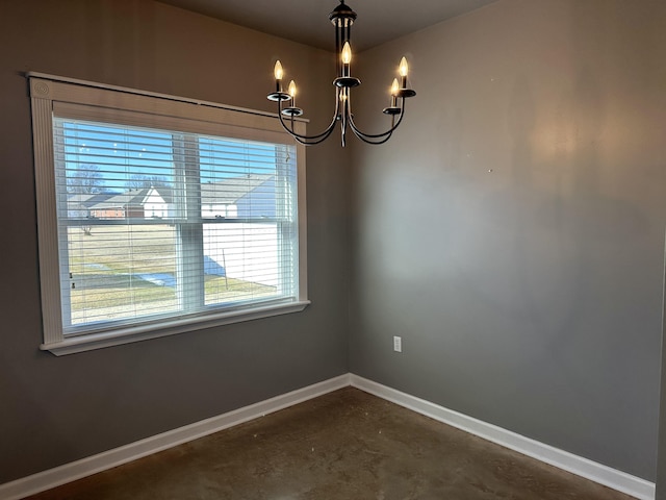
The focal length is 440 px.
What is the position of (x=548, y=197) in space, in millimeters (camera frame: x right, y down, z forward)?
(1189, -289, 2449)

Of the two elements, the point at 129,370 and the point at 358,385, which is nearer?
the point at 129,370

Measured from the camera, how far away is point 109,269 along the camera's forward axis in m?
2.49

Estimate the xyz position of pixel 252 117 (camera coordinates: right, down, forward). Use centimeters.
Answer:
(-54, -89, 299)

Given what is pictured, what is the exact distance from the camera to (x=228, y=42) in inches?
112

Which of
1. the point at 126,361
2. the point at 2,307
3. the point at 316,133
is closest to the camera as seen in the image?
the point at 2,307

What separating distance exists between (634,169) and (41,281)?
2.98 meters

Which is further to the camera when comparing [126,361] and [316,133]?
[316,133]

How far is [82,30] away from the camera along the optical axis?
91.0 inches

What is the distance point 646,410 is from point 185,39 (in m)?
3.21

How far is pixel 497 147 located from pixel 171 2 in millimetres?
2084

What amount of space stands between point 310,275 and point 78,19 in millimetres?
2110

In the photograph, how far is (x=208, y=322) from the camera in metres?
2.87

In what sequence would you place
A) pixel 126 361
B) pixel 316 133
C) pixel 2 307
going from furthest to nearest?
1. pixel 316 133
2. pixel 126 361
3. pixel 2 307

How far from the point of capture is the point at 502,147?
2627 millimetres

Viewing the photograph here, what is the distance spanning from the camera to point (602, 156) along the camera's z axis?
2248mm

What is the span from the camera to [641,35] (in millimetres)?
2090

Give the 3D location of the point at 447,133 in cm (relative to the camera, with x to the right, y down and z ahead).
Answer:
(75, -75, 289)

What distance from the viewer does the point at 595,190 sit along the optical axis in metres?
2.28

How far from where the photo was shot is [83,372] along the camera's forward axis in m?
2.40

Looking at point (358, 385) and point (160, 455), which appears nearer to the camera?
point (160, 455)

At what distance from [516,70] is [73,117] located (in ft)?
7.96

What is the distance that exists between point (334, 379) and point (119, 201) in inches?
83.0
